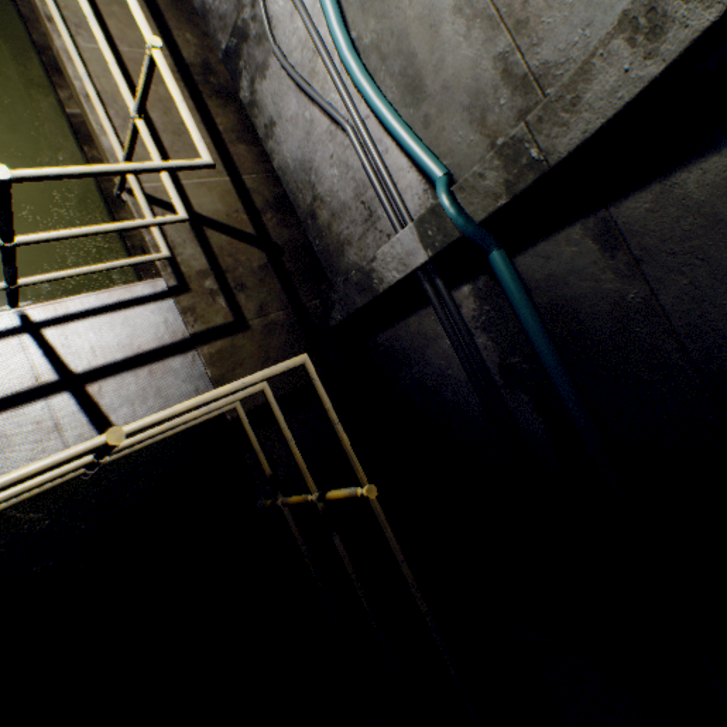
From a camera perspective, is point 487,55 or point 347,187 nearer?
point 487,55

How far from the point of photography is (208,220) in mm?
3497

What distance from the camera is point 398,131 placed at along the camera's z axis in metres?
2.80

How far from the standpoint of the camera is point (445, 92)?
8.66 feet

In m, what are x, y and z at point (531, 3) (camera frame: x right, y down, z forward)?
(0.78, -1.69, 2.08)

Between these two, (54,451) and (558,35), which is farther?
(54,451)

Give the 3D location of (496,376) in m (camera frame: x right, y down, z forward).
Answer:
(0.89, 0.08, 3.12)

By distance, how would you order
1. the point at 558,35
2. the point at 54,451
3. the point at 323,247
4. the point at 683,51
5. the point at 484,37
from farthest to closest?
the point at 323,247 → the point at 54,451 → the point at 484,37 → the point at 558,35 → the point at 683,51

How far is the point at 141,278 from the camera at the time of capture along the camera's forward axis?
12.5 ft

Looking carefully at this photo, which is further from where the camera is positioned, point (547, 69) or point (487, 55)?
point (487, 55)

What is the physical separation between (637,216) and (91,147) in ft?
14.0

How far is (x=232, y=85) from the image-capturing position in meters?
4.06

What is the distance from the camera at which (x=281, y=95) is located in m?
3.67

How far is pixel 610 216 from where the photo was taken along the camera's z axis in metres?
2.21

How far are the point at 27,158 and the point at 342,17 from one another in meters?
3.00

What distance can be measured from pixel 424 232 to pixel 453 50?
101 centimetres

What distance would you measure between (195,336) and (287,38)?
2443mm

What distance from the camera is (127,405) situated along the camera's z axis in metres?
2.80

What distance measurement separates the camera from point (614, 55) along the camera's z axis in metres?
1.67

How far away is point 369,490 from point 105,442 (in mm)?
1145

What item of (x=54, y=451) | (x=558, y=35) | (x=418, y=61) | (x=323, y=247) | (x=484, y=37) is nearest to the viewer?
(x=558, y=35)

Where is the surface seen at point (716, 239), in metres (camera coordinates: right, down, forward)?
(1.42, -0.51, 1.88)

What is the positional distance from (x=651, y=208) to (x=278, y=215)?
283cm
